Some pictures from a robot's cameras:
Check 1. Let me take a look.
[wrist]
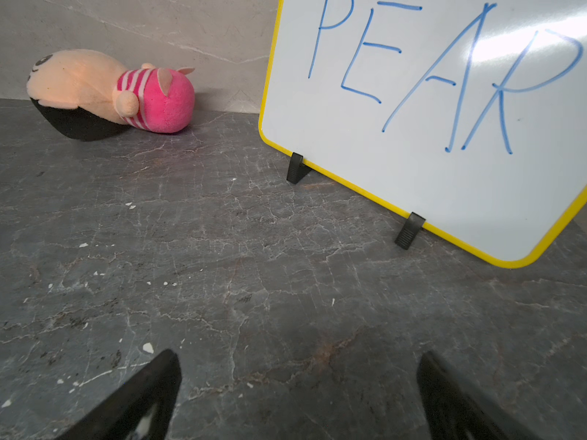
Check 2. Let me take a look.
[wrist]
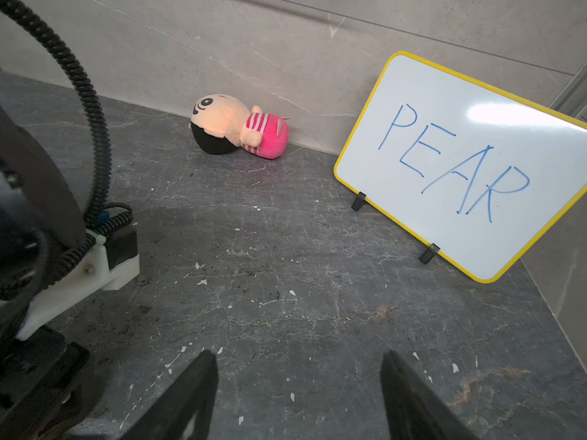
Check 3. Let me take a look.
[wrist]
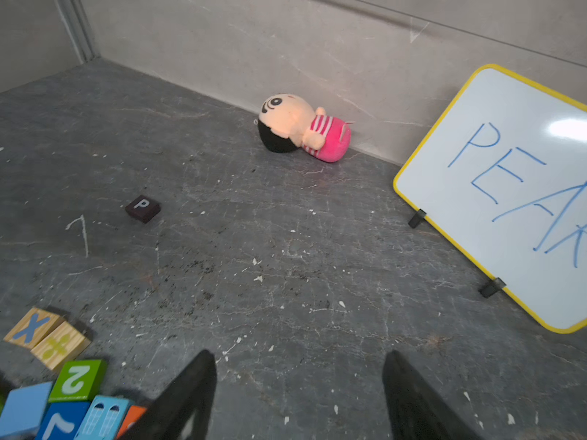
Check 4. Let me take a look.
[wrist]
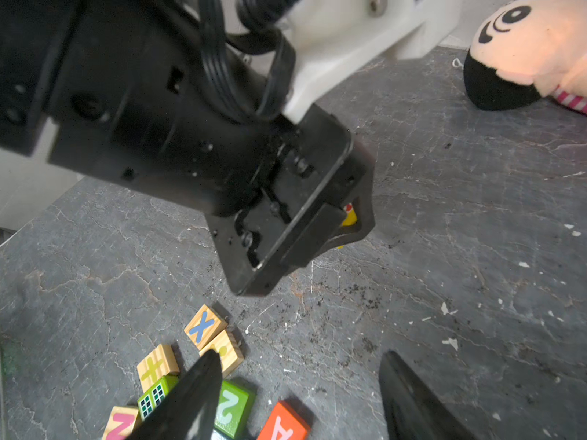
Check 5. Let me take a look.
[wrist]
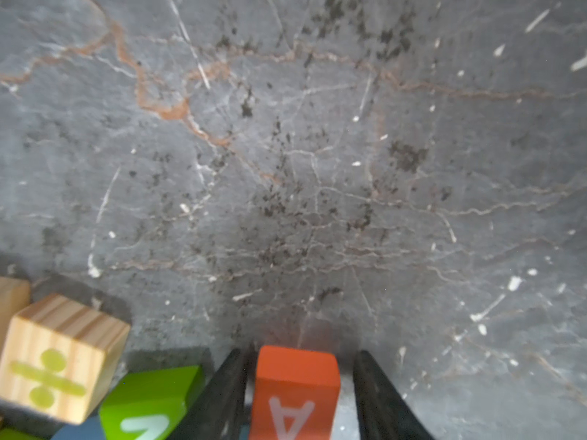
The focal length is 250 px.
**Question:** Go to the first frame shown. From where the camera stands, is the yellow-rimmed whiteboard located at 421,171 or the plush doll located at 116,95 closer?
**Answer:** Pretty sure it's the yellow-rimmed whiteboard.

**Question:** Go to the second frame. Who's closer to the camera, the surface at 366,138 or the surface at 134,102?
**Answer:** I'd say the surface at 366,138.

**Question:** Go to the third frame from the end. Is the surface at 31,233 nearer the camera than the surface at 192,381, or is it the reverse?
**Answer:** I'd say the surface at 192,381.

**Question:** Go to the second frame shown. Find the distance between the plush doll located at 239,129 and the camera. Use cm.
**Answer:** That's 44.5 cm.

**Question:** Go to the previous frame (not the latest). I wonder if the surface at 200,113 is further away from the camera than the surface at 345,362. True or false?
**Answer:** false

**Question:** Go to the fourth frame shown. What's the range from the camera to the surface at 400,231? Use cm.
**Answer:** That's 24.6 cm.

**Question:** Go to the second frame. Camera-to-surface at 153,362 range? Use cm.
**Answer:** I'd estimate 24.5 cm.

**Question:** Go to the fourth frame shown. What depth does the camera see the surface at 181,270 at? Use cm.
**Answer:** 30.6 cm, roughly.

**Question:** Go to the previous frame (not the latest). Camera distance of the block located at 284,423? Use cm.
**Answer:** It's roughly 18.6 cm from the lens.

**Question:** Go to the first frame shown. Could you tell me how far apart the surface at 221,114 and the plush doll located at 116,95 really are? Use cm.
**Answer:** Roughly 13.1 cm.

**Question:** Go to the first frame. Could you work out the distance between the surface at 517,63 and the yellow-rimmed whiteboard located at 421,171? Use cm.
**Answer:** Roughly 8.6 cm.

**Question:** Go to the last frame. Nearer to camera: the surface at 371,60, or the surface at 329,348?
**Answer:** The closer one is the surface at 371,60.

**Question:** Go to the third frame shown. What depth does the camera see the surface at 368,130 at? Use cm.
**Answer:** Its depth is about 53.3 cm.

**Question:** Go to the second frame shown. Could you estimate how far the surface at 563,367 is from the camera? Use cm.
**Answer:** About 29.7 cm from the camera.

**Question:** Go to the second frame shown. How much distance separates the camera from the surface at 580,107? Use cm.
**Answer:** Roughly 40.4 cm.

